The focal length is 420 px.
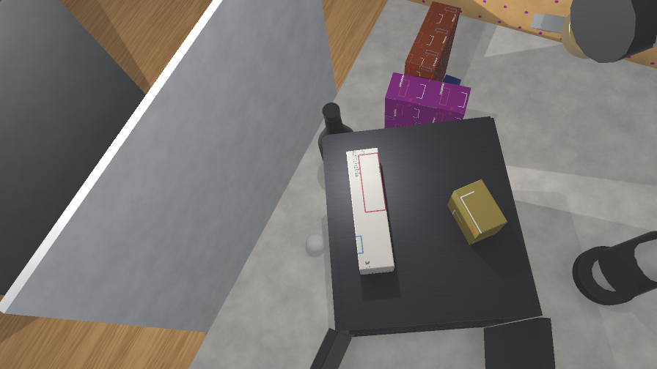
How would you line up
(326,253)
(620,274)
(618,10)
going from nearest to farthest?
(618,10), (620,274), (326,253)

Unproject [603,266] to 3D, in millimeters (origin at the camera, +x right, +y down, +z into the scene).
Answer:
(489, 146, 741)

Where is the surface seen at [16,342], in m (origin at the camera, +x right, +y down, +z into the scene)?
(-1.204, 0.610, 1.611)

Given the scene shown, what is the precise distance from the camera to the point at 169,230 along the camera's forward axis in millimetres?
1046

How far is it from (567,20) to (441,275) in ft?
1.30

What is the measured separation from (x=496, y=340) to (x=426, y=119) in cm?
43.6

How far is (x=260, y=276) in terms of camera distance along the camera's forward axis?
0.92 m

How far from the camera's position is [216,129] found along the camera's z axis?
106.6 centimetres

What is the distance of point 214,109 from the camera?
1.02m

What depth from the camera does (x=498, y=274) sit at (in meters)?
0.57

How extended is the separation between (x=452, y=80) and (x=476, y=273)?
573mm

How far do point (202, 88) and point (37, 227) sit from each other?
0.92 metres

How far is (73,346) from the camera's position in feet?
5.18

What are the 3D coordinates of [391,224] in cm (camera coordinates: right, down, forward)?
(9.1, 5.8, 60.8)

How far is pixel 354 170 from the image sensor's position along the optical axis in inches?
23.70

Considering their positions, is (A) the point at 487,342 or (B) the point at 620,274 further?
(A) the point at 487,342

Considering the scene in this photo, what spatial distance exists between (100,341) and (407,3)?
5.234 feet

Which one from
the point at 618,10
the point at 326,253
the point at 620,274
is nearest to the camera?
the point at 618,10

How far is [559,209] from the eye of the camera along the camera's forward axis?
901 millimetres

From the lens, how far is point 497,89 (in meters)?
1.02

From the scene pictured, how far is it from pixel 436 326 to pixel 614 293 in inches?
15.03

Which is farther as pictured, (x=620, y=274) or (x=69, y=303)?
(x=69, y=303)
